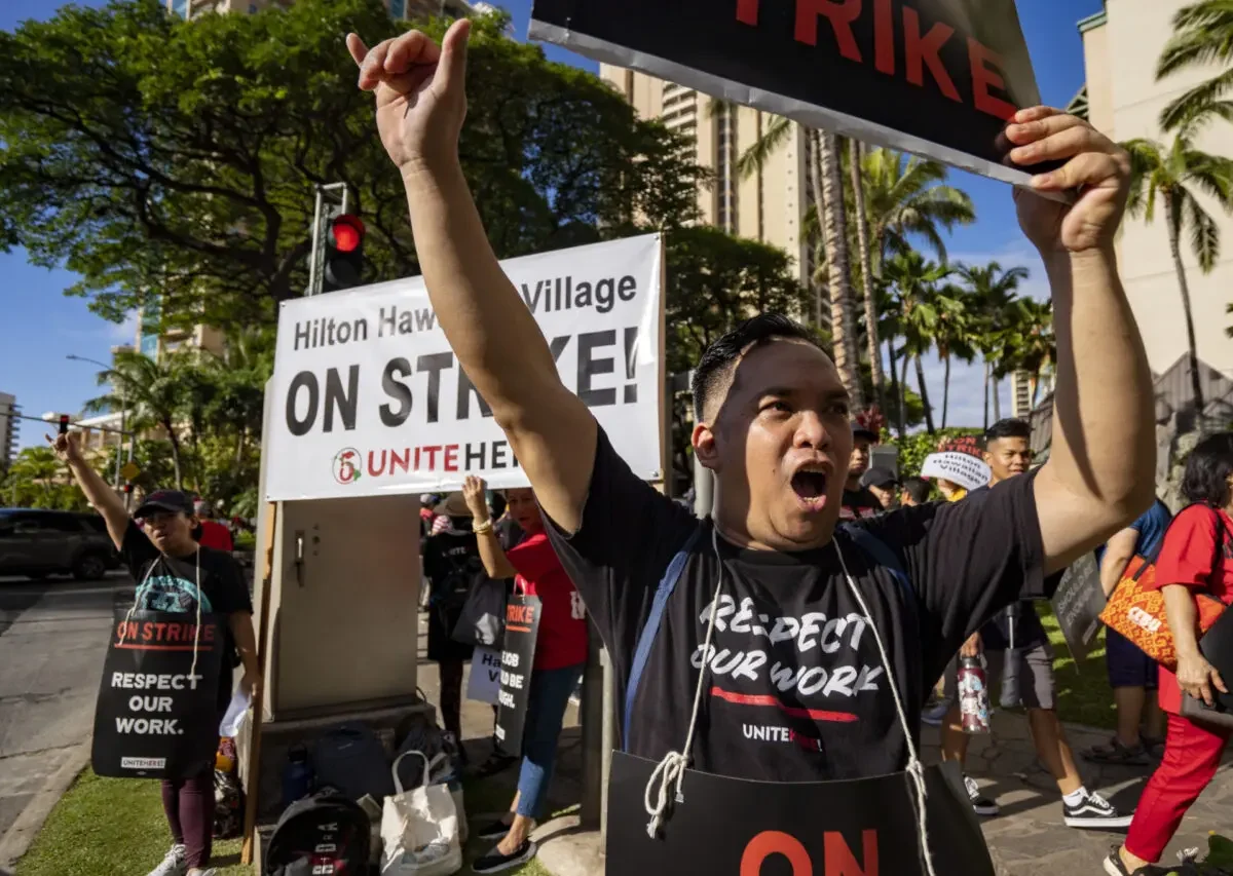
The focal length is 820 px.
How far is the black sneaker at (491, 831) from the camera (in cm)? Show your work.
Edges: (479, 838), (509, 824)
Real size parallel to the image plane ≈ 16.8 cm
Size in pixels = √((509 − 479)² + (838 − 824)²) = 33 px
Distance from the camera = focal length × real size ÷ size in pixels = 820 × 16.8 ÷ 33 = 417.5 cm
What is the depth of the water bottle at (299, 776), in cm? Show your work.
Edges: (297, 747), (297, 800)
Real size parallel to the image plane ≈ 26.7 cm
Size in pixels = 800 − 747 = 53 px
Distance from the camera = focal length × real size ÷ size in pixels = 820 × 26.7 ÷ 53 = 413.1 cm
